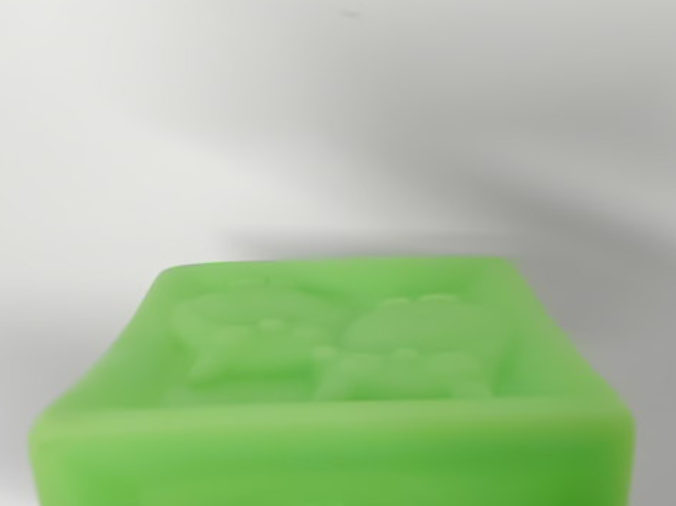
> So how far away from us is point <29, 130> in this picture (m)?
approximately 0.135 m
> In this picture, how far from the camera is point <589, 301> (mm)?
approximately 140 mm
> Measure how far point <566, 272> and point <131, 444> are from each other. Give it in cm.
approximately 9.4 cm
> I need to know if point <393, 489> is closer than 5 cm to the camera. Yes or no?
no
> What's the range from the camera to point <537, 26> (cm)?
approximately 12.8 cm
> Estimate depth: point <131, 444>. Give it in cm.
approximately 7.2 cm
